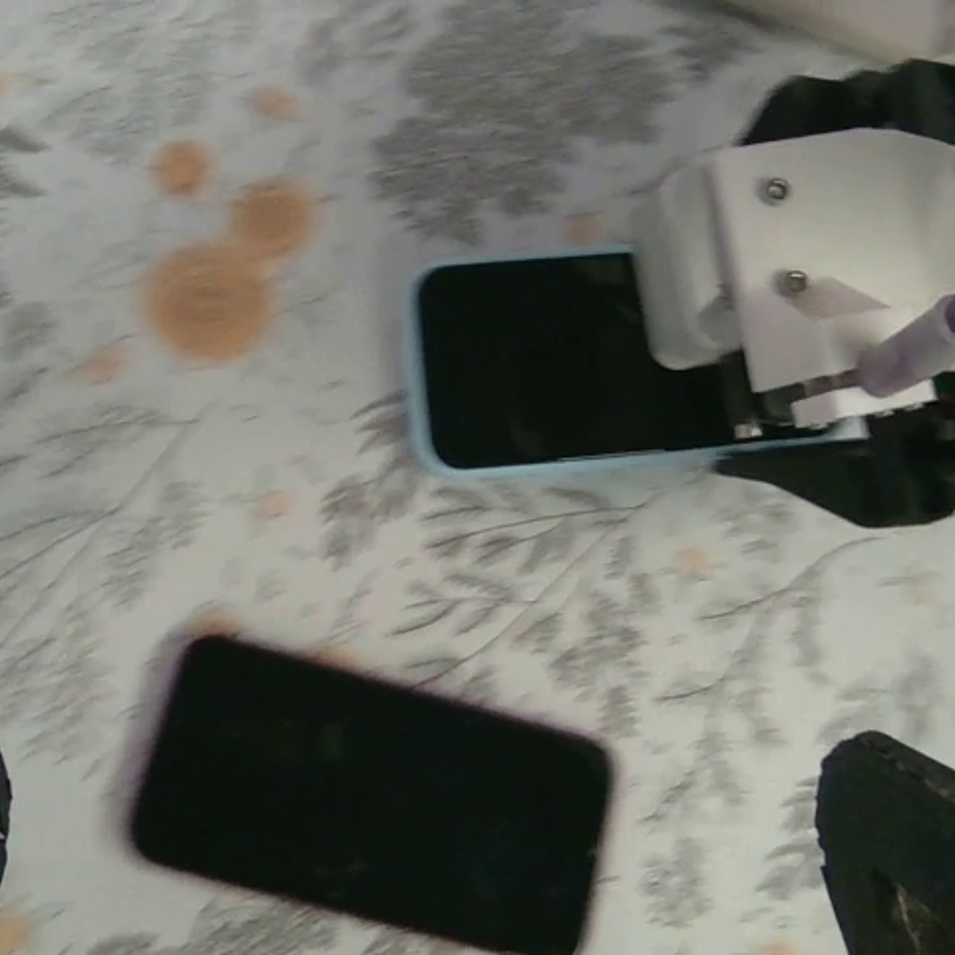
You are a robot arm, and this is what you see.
**Question:** Is the blue phone case at [673, 458] at a distance of less than 4.8 inches from the tips of the gripper fingers? Return JSON.
**Answer:** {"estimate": false}

